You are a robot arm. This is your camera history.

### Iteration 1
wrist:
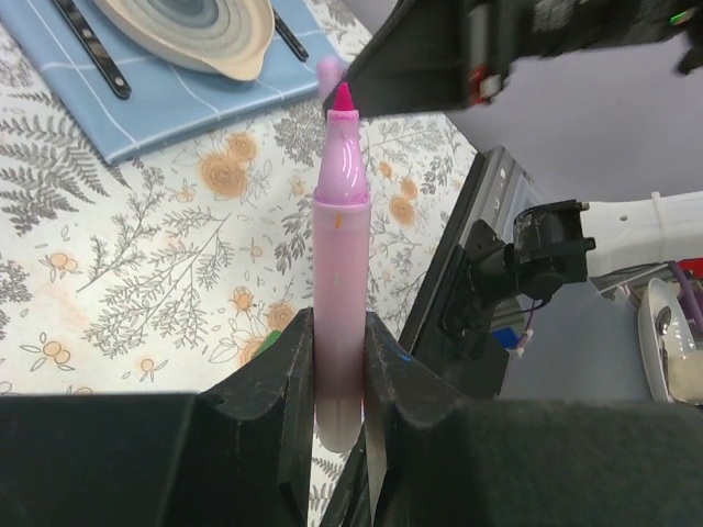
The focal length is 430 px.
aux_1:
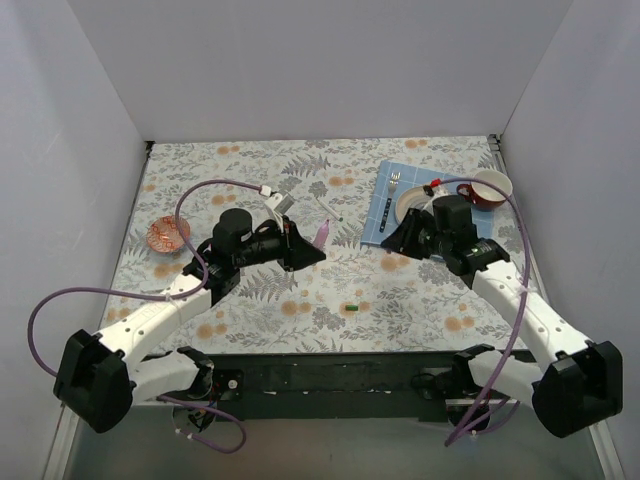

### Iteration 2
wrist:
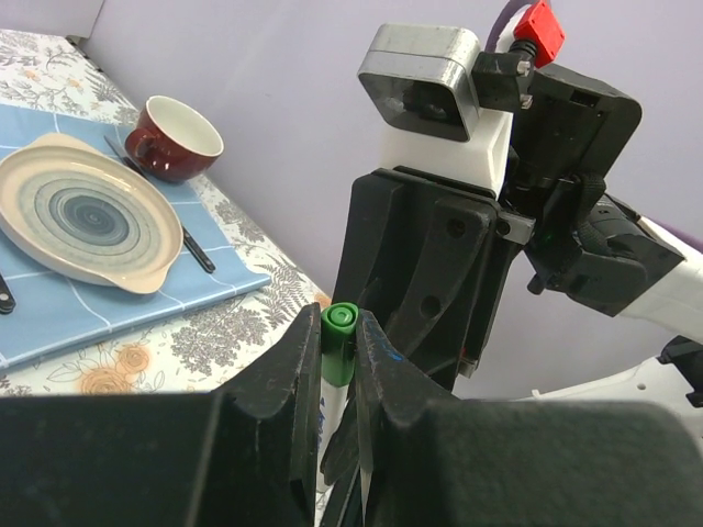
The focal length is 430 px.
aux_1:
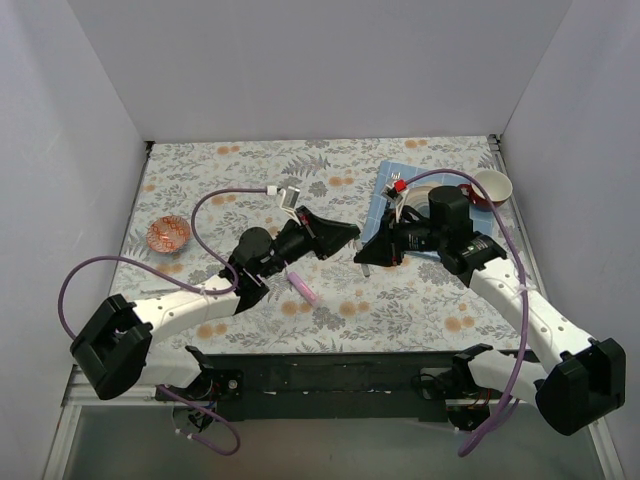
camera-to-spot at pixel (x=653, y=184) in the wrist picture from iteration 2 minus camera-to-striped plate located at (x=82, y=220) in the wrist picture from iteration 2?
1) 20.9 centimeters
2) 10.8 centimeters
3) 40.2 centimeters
2
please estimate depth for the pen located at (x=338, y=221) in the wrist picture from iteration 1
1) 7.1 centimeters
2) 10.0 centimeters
2
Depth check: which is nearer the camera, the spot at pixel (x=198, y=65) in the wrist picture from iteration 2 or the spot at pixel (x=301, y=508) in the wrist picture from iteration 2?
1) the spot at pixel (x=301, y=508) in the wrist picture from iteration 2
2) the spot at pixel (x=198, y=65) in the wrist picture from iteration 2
1
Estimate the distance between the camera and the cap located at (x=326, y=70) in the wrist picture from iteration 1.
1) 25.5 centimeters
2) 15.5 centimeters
1
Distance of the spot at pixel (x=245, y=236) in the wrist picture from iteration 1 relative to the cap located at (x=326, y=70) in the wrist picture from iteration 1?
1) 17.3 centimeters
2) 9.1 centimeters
1
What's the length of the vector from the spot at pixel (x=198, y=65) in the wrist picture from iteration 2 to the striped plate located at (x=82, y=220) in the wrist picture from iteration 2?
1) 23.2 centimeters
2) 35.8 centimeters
2
